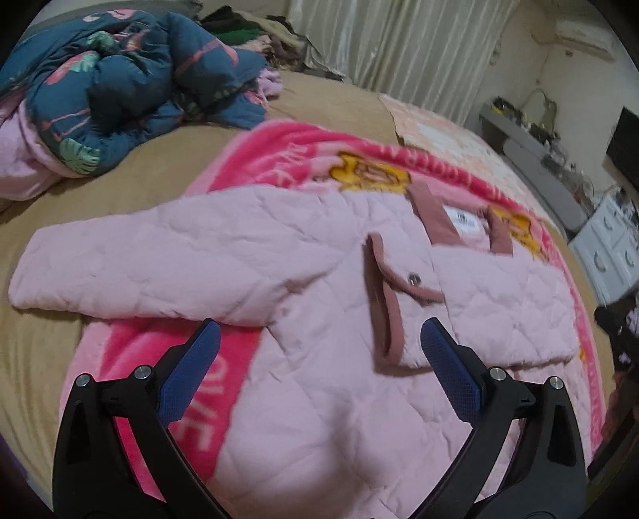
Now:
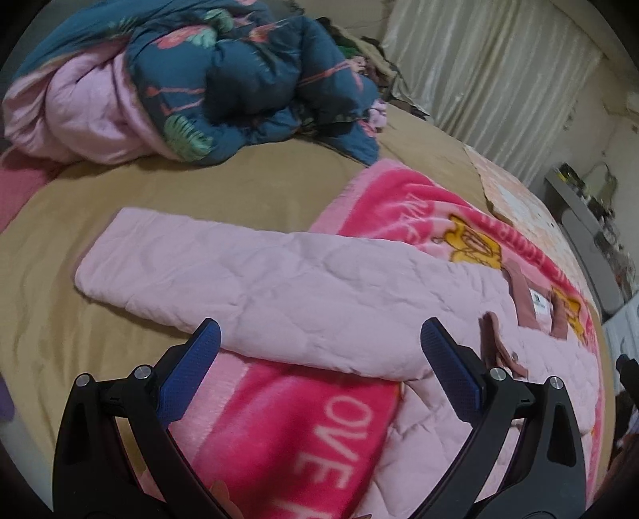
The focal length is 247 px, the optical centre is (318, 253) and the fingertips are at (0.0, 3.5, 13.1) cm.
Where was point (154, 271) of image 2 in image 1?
[51, 271]
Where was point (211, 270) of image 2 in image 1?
[86, 255]
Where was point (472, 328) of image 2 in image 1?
[349, 256]
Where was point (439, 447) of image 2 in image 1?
[305, 403]
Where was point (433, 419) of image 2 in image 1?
[286, 365]
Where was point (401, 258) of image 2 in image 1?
[247, 198]
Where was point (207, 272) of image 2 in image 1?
[84, 257]
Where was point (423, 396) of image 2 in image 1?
[279, 340]
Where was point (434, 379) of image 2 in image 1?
[288, 319]
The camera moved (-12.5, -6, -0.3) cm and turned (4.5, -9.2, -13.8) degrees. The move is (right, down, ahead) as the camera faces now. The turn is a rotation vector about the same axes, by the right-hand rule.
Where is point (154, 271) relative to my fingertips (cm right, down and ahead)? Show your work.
Same point in image 1: (51, 271)
Lens distortion: too large to triangulate
Estimated depth ≈ 22.4 cm
Right of the camera ≈ -17.8 cm
Down from the camera ≈ 1.9 cm
Offset = (right, down, depth) - fingertips = (-17.8, 1.9, 22.4) - (0.0, 3.5, 13.1) = (-17.8, -1.6, 9.3) cm
Between the fingers? no
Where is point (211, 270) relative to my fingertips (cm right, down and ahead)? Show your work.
Same point in image 1: (86, 255)
Lens distortion: too large to triangulate
Estimated depth ≈ 24.1 cm
Right of the camera ≈ -11.2 cm
Down from the camera ≈ 1.8 cm
Offset = (right, down, depth) - fingertips = (-11.2, 1.8, 24.1) - (0.0, 3.5, 13.1) = (-11.2, -1.7, 11.0) cm
Between the fingers? no
